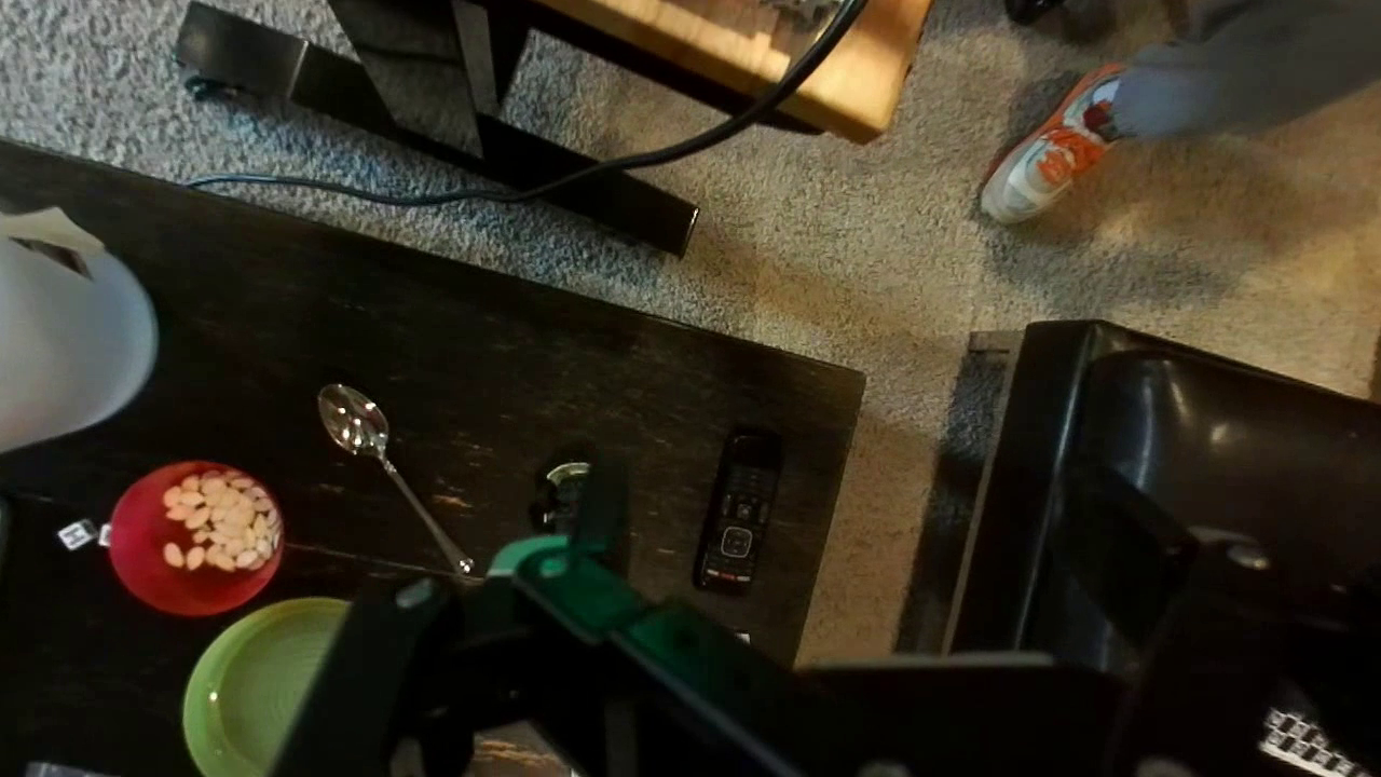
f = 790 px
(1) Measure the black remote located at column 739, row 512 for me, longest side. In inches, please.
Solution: roughly 6.1 in
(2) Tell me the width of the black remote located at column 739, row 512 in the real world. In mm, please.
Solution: roughly 52 mm
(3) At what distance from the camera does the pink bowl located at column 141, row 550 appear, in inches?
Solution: roughly 24.6 in
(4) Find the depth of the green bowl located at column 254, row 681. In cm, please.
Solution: roughly 66.0 cm
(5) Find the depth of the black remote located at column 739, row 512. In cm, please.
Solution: roughly 71.5 cm
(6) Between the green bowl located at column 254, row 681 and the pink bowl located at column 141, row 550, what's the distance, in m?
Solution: roughly 0.139 m
